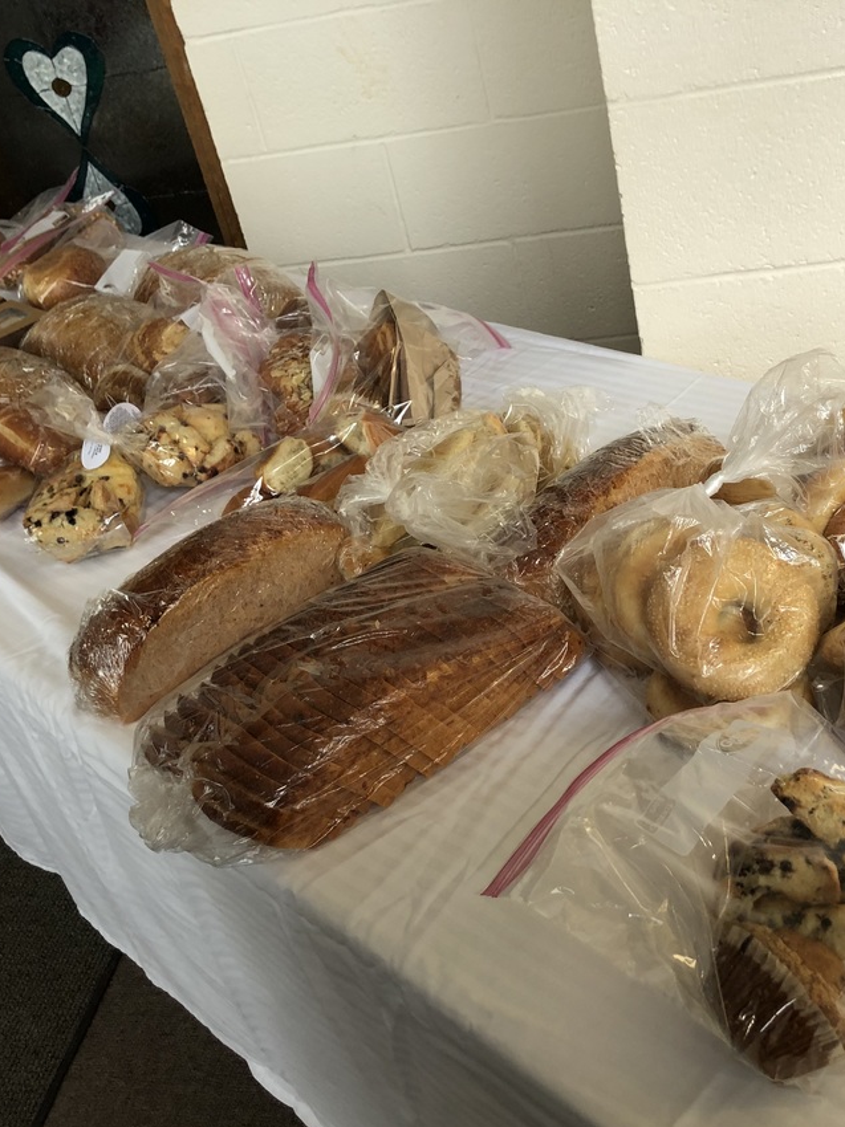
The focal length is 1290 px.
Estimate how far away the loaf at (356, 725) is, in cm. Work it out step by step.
Edges: (144, 837), (538, 597)
Actual size: about 36.7 cm
Size in pixels = sqrt((538 - 144)^2 + (837 - 597)^2) = 461 px
Distance from the camera = focal length * actual size / size in pixels = 1290 * 36.7 / 461 = 102.7 cm
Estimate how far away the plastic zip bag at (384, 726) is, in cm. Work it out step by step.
Edges: (144, 841), (517, 587)
Actual size: about 35.9 cm
Size in pixels = sqrt((517 - 144)^2 + (841 - 587)^2) = 451 px
Distance from the camera = focal length * actual size / size in pixels = 1290 * 35.9 / 451 = 102.7 cm
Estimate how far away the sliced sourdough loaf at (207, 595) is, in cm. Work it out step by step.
Edges: (76, 692), (335, 513)
Actual size: about 28.9 cm
Size in pixels = sqrt((335 - 76)^2 + (692 - 513)^2) = 315 px
Distance from the camera = focal length * actual size / size in pixels = 1290 * 28.9 / 315 = 118.4 cm
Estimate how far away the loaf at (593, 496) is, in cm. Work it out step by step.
Edges: (687, 420), (523, 590)
Actual size: about 21.3 cm
Size in pixels = sqrt((687 - 523)^2 + (590 - 420)^2) = 236 px
Distance from the camera = focal length * actual size / size in pixels = 1290 * 21.3 / 236 = 116.4 cm
